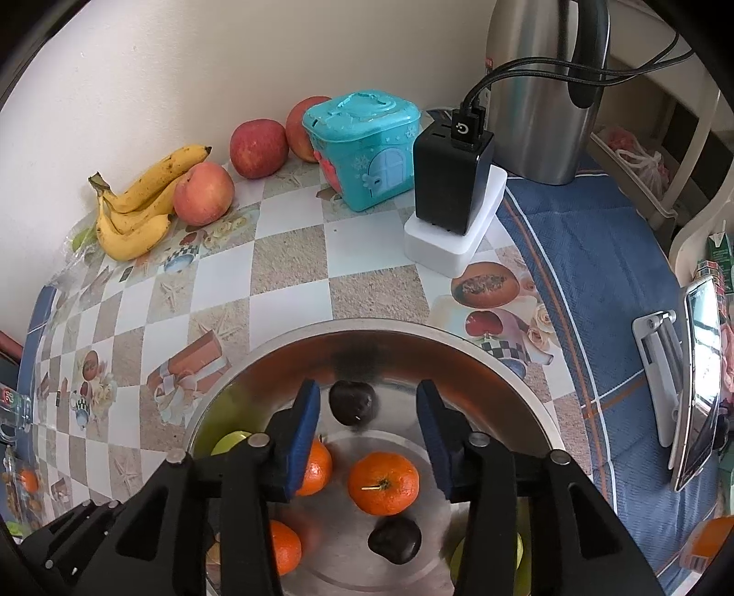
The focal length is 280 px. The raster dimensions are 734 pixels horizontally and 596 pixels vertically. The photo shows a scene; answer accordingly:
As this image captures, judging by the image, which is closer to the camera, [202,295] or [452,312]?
[452,312]

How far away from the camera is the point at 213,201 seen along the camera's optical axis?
24.1 cm

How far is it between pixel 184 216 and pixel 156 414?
20.1 centimetres

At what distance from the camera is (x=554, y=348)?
162 mm

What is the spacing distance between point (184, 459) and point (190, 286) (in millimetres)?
215

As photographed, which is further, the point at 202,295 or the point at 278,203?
the point at 278,203

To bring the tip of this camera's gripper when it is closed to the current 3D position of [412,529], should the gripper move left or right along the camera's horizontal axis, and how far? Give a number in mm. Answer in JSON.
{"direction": "right", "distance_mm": 24}

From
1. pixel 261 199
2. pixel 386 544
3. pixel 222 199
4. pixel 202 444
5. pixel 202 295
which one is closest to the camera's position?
pixel 386 544

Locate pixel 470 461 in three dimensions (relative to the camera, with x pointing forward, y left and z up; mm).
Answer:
(68, -30, -41)

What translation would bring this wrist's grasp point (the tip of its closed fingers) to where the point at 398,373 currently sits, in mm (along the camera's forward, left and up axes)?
(35, -19, 2)

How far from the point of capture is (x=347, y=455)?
156 millimetres

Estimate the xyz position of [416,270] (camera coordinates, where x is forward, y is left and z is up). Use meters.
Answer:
(0.204, -0.038, 0.033)

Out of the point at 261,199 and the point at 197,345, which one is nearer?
the point at 197,345

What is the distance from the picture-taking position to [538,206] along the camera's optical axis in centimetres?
21.5

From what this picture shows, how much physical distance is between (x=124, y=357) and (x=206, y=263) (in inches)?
5.46

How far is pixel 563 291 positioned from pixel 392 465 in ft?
0.572

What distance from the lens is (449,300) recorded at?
7.49 inches

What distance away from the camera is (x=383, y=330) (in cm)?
15.3

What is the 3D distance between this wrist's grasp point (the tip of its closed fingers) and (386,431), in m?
0.046

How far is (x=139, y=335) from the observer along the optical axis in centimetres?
21.9

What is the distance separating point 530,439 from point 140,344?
12.96 inches

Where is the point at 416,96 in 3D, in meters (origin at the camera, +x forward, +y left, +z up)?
(0.296, -0.070, 0.300)

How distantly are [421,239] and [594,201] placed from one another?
8.85 inches

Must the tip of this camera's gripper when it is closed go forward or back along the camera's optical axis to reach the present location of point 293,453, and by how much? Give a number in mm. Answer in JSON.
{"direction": "back", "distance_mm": 55}

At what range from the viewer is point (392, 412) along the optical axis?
0.530 feet

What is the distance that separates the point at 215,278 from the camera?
0.751ft

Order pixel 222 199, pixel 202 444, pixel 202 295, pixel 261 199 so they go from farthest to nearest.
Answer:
pixel 261 199
pixel 222 199
pixel 202 295
pixel 202 444
